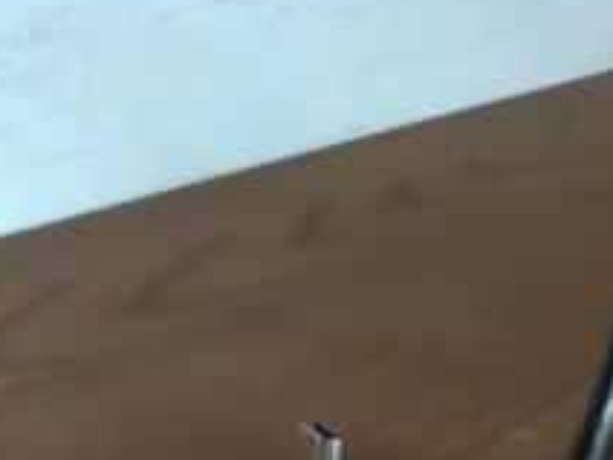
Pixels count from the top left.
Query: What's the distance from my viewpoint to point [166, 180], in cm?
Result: It's roughly 69.9 cm from the lens.
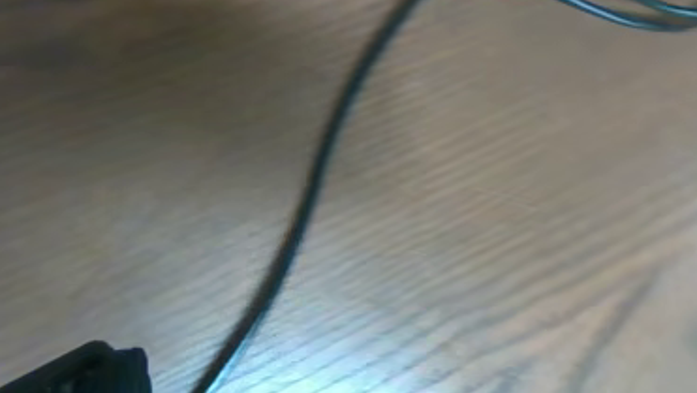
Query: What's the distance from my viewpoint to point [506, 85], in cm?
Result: It's roughly 26.5 cm from the lens.
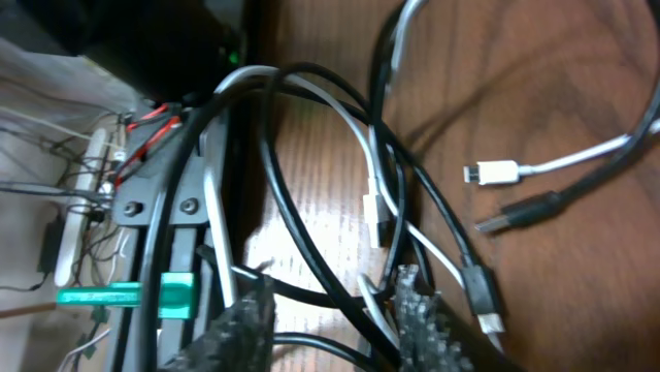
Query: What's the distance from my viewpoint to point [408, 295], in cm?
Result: It's roughly 7.7 cm from the lens.
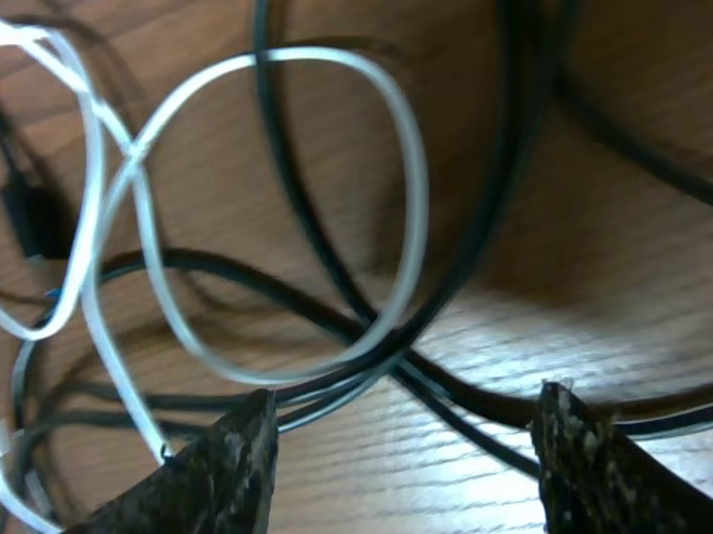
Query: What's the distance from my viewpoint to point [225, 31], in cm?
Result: It's roughly 14.5 cm from the lens.
